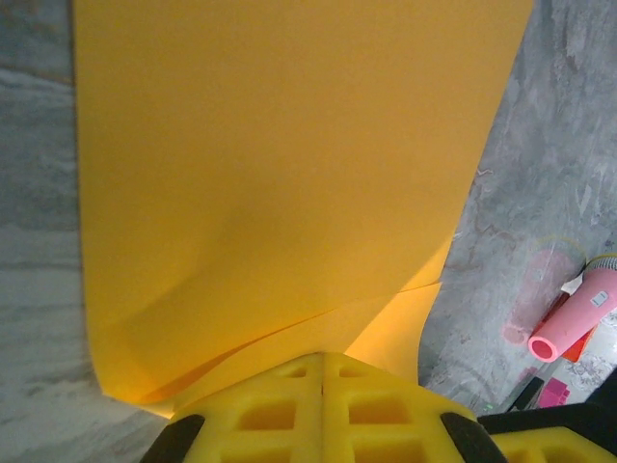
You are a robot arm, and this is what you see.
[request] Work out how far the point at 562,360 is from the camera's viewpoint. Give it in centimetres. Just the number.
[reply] 53.2
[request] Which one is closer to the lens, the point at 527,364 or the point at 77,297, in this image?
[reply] point at 77,297
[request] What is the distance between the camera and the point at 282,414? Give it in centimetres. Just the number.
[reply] 7.1
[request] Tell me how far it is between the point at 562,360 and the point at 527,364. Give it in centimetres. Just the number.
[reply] 25.9
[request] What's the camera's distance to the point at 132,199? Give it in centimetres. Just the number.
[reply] 4.9
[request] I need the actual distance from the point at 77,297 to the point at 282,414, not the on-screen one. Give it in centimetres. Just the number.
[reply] 4.2
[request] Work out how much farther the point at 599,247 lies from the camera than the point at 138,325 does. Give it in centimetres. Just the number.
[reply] 35.9
